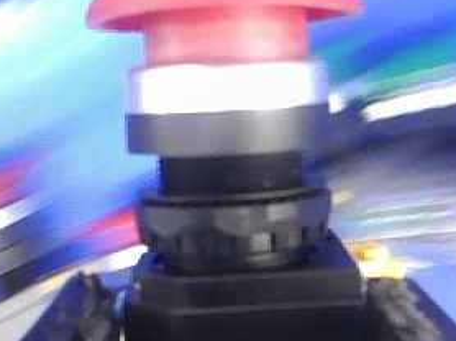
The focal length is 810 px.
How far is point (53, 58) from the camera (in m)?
0.297
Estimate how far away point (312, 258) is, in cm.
11.7
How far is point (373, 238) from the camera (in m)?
0.269
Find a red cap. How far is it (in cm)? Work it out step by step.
Location: (200, 15)
Opposite edges: (87, 21), (359, 10)
Size in pixels = sqrt((359 - 87)^2 + (21 - 10)^2) = 272 px
Real size: about 3.9 cm
Distance = focal length * real size / size in pixels = 810 * 3.9 / 272 = 11.6 cm
